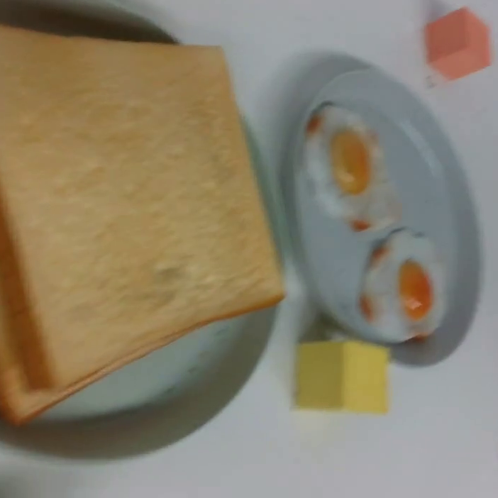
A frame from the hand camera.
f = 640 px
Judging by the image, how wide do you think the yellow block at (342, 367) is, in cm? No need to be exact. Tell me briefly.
The yellow block at (342, 367) measures 3 centimeters across.
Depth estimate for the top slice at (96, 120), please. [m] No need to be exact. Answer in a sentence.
Relative to the camera, the top slice at (96, 120) sits at a depth of 0.22 meters.
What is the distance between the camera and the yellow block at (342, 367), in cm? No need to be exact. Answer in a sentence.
Measured from the camera, the yellow block at (342, 367) is 31 centimeters away.
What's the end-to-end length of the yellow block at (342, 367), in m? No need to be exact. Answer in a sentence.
Based on the photo, the length of the yellow block at (342, 367) is estimated at 0.05 meters.
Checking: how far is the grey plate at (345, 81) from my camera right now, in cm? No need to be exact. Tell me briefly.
The depth of the grey plate at (345, 81) is 39 centimeters.
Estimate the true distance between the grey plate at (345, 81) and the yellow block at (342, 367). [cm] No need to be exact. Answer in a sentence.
The vector from the grey plate at (345, 81) to the yellow block at (342, 367) has a length of 18 centimeters.
